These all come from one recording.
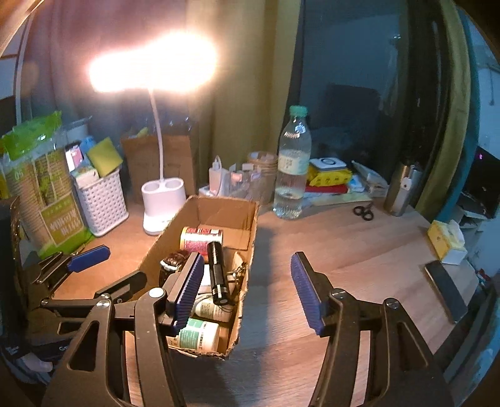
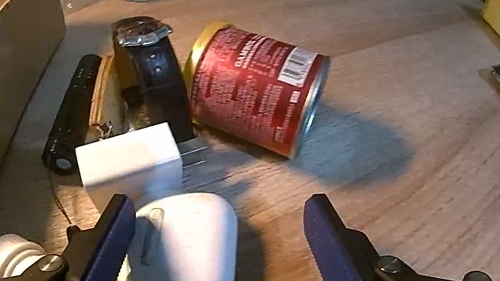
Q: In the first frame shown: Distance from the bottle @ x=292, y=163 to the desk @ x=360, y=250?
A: Approximately 22.0 cm
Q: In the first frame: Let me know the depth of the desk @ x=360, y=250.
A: Approximately 32.9 cm
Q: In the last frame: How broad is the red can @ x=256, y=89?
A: Approximately 6.3 cm
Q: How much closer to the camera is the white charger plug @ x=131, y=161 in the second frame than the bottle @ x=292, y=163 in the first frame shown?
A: 21.9 cm
